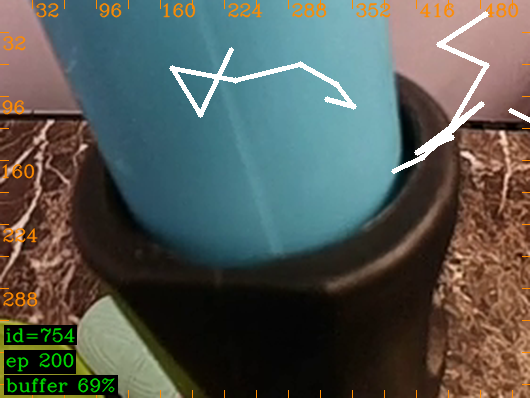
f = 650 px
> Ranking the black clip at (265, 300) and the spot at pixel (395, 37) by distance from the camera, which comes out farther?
the spot at pixel (395, 37)
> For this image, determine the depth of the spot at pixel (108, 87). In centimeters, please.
~4.8 cm
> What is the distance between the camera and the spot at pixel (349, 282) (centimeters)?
~5.3 cm
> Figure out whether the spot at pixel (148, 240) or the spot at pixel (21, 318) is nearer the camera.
the spot at pixel (148, 240)
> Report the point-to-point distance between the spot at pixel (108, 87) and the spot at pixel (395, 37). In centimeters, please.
~47.8 cm
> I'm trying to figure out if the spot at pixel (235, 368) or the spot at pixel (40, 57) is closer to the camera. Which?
the spot at pixel (235, 368)
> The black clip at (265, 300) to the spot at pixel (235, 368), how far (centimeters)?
~1.0 cm
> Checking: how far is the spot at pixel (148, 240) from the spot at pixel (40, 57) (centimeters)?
~53.6 cm
